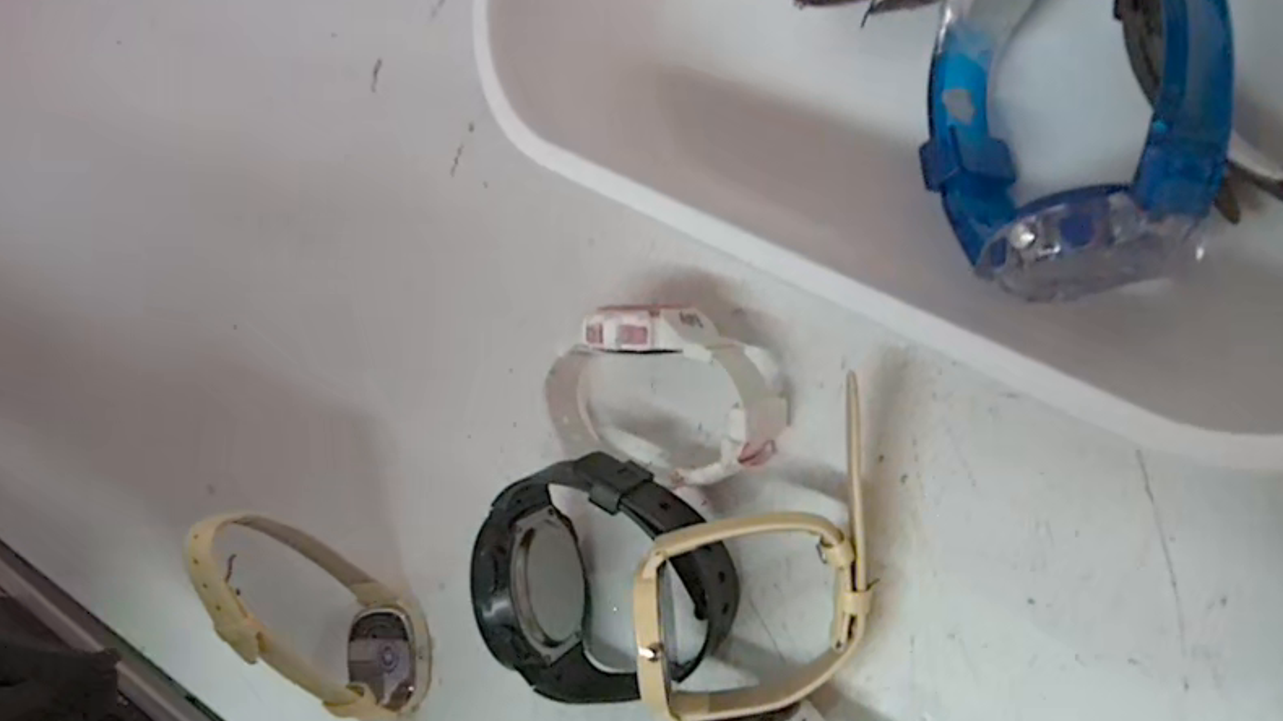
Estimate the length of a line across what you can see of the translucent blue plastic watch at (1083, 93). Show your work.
Actual size ≈ 6.6 cm
Endpoints: (931, 74), (1231, 113)
Size in the image = sqrt((1231 - 931)^2 + (113 - 74)^2) = 303 px
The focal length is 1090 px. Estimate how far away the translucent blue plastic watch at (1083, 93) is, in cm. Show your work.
Distance from the camera = focal length * actual size / size in the image = 1090 * 6.6 / 303 = 23.7 cm
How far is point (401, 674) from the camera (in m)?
0.361
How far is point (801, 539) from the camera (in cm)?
29.4
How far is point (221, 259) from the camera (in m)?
0.439
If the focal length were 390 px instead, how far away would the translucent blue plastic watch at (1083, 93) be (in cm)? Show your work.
Distance from the camera = focal length * actual size / size in the image = 390 * 6.6 / 303 = 8.5 cm
